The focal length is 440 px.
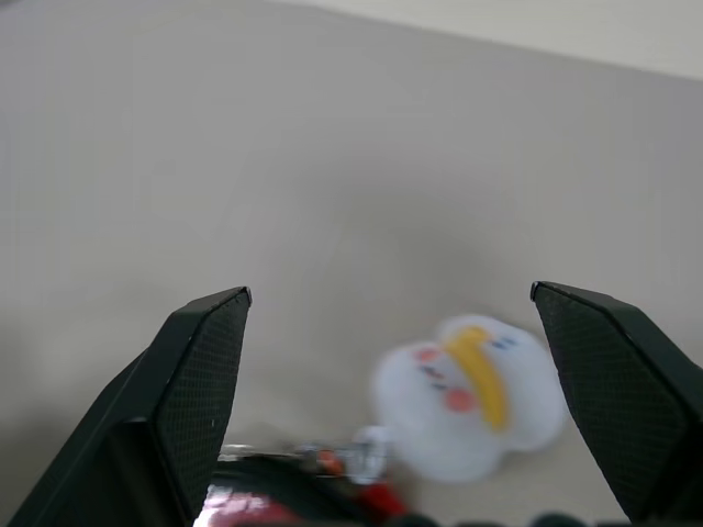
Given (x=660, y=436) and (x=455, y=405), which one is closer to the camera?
(x=660, y=436)

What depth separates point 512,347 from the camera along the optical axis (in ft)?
0.633

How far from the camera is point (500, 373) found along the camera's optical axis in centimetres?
18.9

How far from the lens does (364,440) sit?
186 mm

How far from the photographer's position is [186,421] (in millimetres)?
67

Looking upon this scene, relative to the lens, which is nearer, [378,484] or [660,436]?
[660,436]

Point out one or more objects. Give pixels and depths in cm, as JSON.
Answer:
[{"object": "white-yellow zipper charm", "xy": [469, 396], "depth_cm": 18.7}]

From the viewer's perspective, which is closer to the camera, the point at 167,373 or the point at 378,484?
the point at 167,373

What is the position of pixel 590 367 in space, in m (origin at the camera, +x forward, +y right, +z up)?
(0.082, 0.047, -0.020)

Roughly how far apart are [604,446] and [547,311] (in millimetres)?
32

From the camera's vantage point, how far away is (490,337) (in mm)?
197

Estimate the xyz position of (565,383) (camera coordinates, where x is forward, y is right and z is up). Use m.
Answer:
(0.093, 0.047, -0.026)

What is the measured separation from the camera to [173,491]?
0.210ft

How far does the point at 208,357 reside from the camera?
3.03 inches

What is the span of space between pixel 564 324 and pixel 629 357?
0.90 inches

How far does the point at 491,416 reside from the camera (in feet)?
0.594

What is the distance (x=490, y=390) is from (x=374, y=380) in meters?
0.051

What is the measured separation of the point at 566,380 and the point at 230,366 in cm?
7.1
